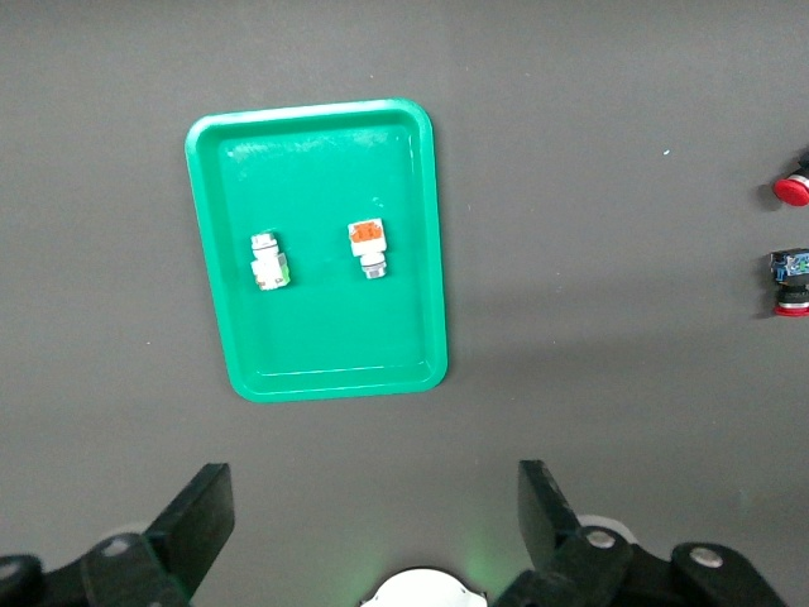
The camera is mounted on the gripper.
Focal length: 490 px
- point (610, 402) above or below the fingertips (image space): Above.
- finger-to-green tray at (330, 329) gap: 0.44 m.
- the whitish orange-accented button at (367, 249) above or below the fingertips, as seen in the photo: Above.
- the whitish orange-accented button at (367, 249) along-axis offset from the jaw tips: 0.39 m.
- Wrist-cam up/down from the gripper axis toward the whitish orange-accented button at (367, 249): Up.
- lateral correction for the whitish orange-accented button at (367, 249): Left.
